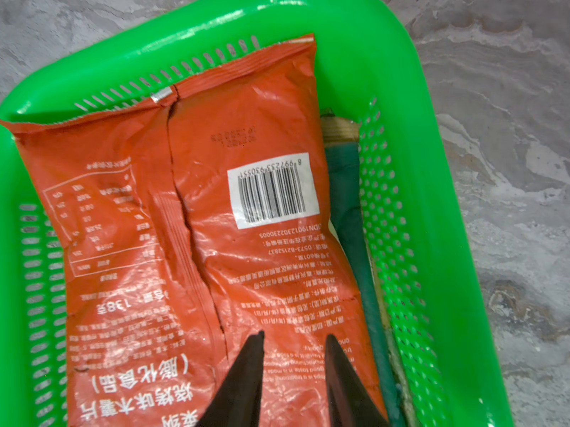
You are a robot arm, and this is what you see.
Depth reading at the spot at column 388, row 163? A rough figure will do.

12 cm

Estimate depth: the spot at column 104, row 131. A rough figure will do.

15 cm

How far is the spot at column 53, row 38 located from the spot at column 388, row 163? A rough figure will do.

39 cm

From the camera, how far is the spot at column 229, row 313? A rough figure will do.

14 cm

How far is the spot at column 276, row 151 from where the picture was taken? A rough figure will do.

13 cm

